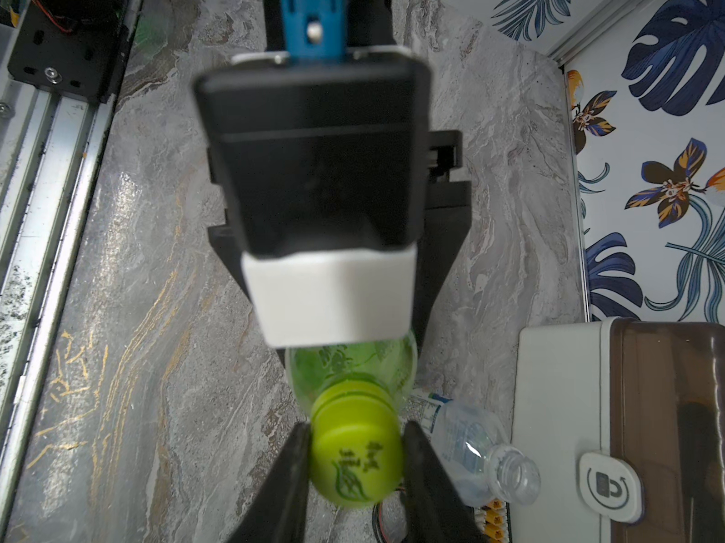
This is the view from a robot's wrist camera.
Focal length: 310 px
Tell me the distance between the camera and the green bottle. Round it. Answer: Approximately 0.10 m
